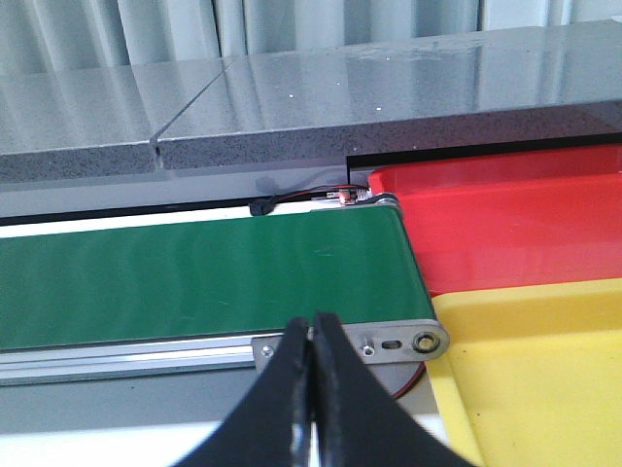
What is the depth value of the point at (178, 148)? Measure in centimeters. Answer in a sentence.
In this image, the depth of the point at (178, 148) is roughly 55.9 centimeters.
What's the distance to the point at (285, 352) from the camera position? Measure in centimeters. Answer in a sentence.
Along the camera's viewing axis, the point at (285, 352) is 9.3 centimeters out.
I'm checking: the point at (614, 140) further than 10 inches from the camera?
Yes.
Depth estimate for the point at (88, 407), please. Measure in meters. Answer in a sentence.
The estimated depth of the point at (88, 407) from the camera is 0.342 meters.
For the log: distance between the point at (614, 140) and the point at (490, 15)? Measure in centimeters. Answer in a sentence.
The estimated distance from the point at (490, 15) to the point at (614, 140) is 63.4 centimeters.
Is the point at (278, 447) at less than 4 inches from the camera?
Yes.
